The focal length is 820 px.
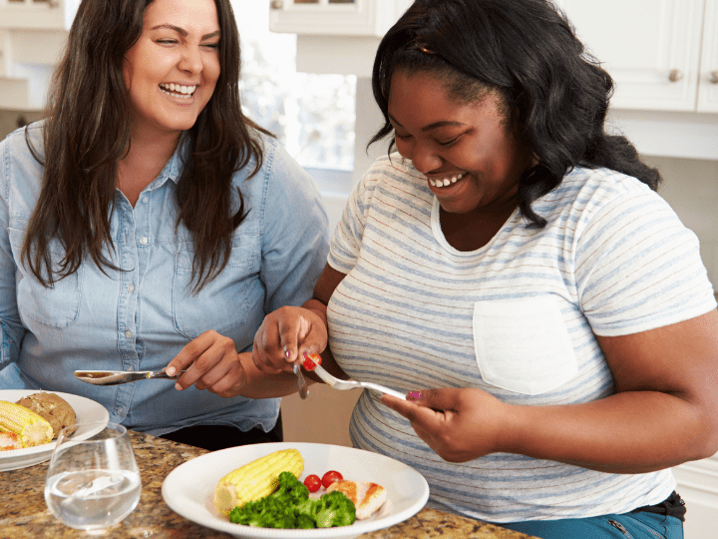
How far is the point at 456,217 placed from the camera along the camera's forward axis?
4.14 feet

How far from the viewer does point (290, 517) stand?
839 mm

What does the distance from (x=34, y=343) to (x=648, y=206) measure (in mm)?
1116

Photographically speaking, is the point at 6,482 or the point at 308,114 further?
the point at 308,114

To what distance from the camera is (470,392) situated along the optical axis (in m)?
0.95

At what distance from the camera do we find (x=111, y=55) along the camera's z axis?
1.46 metres

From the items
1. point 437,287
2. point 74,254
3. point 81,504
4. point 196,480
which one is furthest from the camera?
point 74,254

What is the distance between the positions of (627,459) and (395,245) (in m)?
0.46

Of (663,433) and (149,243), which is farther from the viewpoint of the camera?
(149,243)

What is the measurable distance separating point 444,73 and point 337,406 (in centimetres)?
107

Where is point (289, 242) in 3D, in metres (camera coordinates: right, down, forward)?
(-0.13, -0.05, 1.57)

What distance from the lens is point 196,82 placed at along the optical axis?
149cm

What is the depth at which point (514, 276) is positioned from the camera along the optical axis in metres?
1.12

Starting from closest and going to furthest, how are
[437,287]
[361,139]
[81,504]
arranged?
[81,504], [437,287], [361,139]

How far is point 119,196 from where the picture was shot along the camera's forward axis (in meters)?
1.50

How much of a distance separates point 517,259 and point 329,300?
1.14 ft

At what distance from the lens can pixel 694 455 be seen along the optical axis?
1.03 meters

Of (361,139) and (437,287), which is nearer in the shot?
(437,287)

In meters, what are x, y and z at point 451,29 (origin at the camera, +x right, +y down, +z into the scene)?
(0.12, -0.31, 1.08)

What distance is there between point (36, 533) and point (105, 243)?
72cm

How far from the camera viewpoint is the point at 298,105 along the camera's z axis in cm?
303

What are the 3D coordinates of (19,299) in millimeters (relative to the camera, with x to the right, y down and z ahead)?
(-634, 57, 1506)

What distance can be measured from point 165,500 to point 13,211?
0.85m
